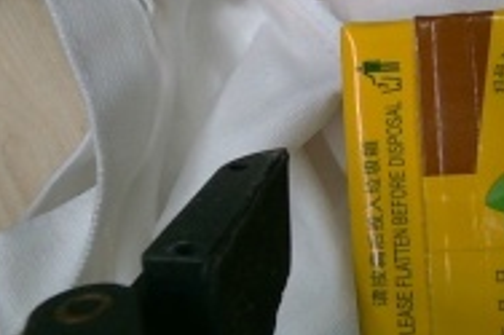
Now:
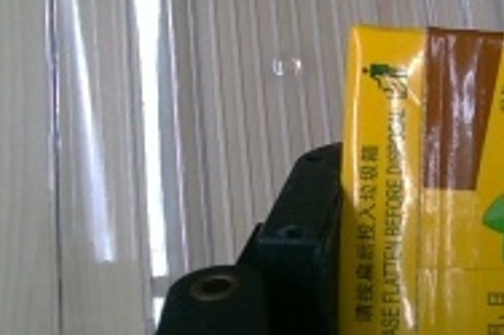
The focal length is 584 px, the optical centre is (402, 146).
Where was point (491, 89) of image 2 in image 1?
moved
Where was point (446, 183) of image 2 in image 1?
moved
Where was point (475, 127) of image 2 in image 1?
moved
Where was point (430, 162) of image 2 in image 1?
moved
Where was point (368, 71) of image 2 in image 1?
moved
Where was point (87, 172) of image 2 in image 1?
out of view
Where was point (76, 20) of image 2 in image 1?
out of view
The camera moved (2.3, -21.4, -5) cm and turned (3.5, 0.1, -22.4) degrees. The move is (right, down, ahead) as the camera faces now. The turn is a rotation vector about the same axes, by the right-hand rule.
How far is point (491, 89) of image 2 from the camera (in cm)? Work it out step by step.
In image 1: it moved, so can't triangulate
Depth ~ 7.5 cm
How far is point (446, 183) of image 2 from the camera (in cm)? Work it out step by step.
In image 1: it moved, so can't triangulate
Depth ~ 7.4 cm
